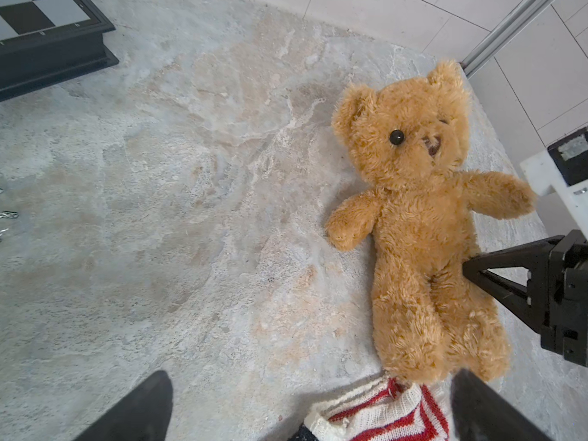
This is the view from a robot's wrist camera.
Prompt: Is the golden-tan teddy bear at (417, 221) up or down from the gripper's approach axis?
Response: down

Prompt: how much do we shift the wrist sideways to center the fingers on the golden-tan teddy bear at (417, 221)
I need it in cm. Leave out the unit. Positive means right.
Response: 11.8

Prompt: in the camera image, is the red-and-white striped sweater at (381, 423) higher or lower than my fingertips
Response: lower

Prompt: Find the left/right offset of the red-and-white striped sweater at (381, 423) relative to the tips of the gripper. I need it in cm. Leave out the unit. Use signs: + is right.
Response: 6.9

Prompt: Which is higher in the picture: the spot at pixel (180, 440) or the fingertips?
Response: the fingertips

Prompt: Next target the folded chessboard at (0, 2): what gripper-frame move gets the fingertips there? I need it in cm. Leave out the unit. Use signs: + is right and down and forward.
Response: [-24.1, -13.0, 21.9]

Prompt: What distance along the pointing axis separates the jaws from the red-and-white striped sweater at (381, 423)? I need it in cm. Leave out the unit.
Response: 9.8

